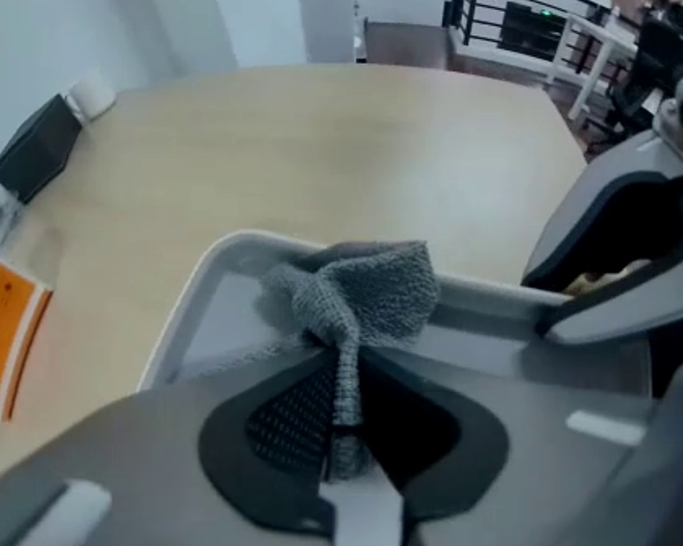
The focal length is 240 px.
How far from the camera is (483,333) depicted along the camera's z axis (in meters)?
0.117

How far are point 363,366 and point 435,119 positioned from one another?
239 millimetres

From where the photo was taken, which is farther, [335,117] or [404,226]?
[335,117]

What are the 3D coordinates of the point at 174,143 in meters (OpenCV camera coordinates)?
(-0.207, -0.151, 0.239)

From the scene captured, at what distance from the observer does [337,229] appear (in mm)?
169

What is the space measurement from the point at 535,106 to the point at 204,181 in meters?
0.395

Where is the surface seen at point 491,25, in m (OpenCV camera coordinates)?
(1.780, -2.805, 1.662)

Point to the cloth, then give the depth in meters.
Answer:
(363, 283), 0.120 meters

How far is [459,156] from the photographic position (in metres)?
0.186

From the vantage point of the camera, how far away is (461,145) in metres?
0.192

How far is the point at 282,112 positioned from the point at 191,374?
10.44 inches

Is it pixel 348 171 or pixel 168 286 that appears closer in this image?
pixel 168 286

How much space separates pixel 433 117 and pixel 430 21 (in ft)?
14.689

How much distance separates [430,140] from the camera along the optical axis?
19.7 centimetres

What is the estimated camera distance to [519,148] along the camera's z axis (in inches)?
7.27

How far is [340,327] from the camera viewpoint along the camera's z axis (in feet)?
0.359

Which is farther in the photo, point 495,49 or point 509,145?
point 495,49

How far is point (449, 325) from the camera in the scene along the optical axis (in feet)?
0.395

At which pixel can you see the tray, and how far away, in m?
[204,273], 0.128 m
